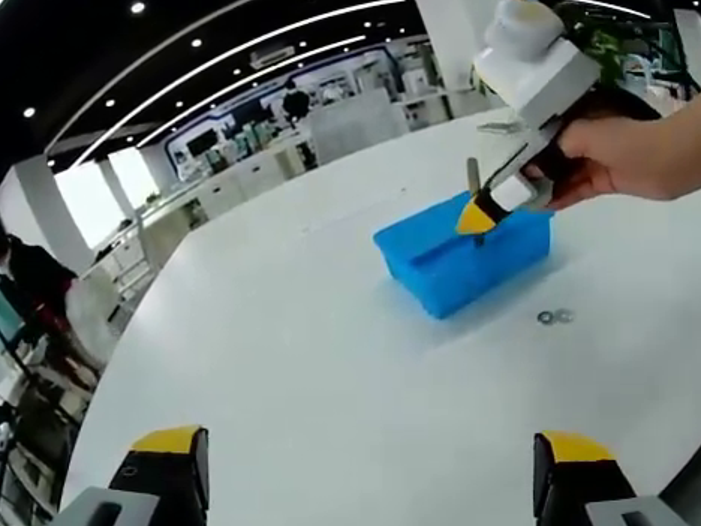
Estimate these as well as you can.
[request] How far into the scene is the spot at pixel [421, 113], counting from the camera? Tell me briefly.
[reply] Roughly 380.5 centimetres.
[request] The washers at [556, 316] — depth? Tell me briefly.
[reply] Approximately 23.1 centimetres.
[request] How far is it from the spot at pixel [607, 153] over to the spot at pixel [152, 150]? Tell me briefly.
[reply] I get 639.6 centimetres.
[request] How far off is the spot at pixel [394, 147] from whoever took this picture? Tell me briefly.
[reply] I'd say 94.6 centimetres.
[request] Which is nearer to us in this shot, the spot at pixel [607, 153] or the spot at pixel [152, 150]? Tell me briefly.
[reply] The nearer one is the spot at pixel [607, 153].
